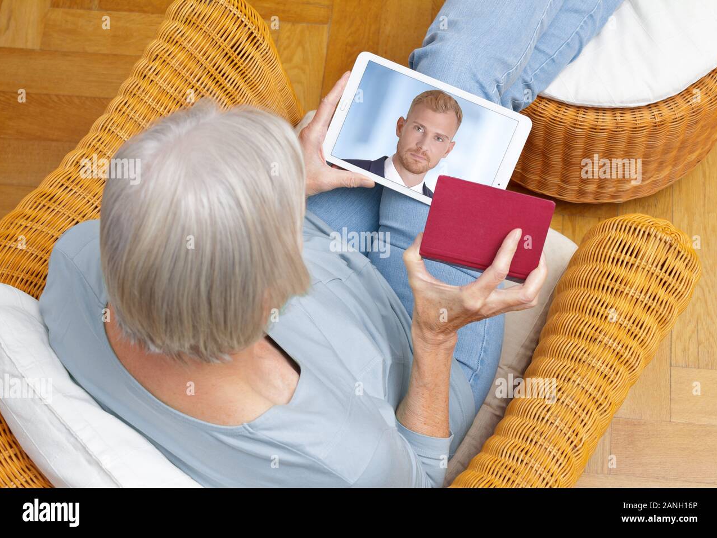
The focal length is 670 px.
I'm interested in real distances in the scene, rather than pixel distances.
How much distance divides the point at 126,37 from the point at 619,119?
135 centimetres

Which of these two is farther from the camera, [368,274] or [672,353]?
[672,353]

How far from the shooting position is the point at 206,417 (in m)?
0.72

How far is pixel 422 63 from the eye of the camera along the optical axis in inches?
47.8

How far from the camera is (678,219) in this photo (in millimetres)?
1584

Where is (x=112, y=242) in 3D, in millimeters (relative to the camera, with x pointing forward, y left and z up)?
(589, 216, 23)

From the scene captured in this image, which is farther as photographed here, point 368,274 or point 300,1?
point 300,1

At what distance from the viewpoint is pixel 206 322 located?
1.98 feet

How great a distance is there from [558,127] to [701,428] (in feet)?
2.28

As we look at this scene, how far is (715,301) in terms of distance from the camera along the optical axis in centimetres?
149

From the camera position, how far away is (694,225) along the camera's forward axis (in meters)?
1.57

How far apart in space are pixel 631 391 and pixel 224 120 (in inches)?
46.4

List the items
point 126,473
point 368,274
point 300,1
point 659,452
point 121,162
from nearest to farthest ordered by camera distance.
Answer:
1. point 121,162
2. point 126,473
3. point 368,274
4. point 659,452
5. point 300,1

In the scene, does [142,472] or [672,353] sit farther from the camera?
[672,353]

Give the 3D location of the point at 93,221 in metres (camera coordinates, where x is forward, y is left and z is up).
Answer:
(0.91, 0.36, 0.06)

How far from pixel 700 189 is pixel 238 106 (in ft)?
4.40

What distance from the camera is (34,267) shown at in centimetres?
96

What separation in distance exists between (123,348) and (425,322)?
0.39 m

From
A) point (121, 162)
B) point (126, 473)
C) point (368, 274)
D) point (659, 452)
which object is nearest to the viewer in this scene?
point (121, 162)

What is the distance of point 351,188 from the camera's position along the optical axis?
121 cm

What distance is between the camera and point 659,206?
5.27 feet

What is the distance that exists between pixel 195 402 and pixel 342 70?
130cm

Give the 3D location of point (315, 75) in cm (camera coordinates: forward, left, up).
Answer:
(182, 12, 52)
